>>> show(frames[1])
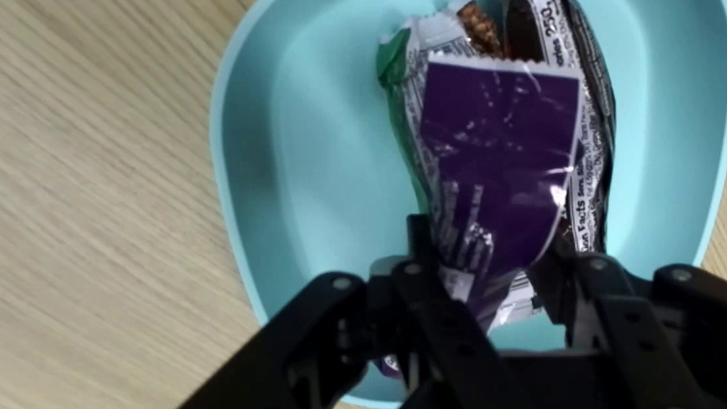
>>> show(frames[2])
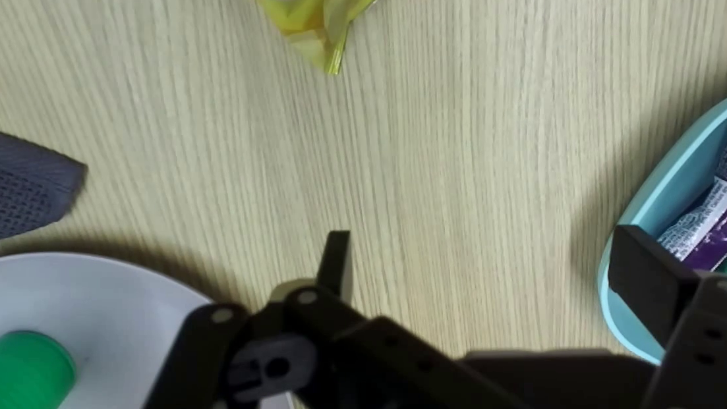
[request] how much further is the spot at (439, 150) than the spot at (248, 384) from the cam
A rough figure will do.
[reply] 15 cm
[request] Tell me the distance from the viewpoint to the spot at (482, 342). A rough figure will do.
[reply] 32 cm
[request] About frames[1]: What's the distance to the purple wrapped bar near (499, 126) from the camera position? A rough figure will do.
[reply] 12 cm
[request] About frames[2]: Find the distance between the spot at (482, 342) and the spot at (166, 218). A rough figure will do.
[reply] 21 cm
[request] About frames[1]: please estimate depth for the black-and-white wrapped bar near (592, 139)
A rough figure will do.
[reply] 16 cm
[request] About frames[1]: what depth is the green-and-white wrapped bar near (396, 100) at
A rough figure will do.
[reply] 16 cm
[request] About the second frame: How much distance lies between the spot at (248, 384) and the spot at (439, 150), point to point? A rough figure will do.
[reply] 18 cm
